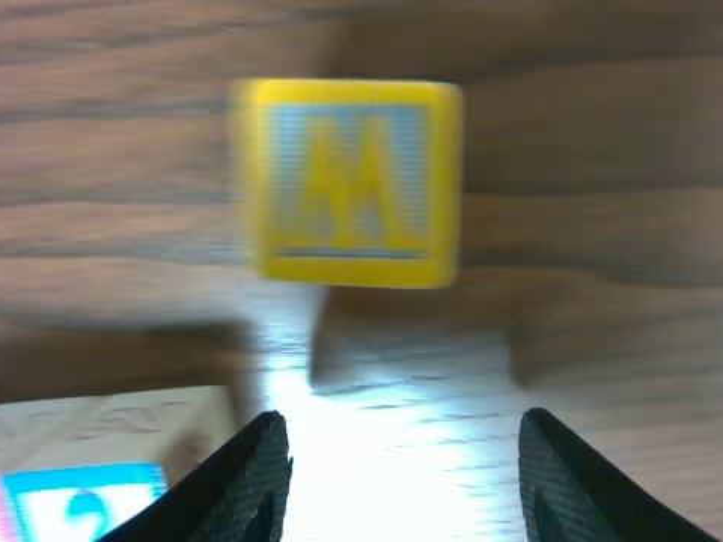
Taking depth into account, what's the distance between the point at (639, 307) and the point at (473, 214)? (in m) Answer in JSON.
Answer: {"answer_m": 0.041}
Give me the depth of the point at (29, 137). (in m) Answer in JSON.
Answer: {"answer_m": 0.110}
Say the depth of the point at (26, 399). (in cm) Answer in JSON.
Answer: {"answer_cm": 12.4}
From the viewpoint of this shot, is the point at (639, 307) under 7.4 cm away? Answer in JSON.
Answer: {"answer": false}
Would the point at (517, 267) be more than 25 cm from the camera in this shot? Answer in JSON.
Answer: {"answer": false}
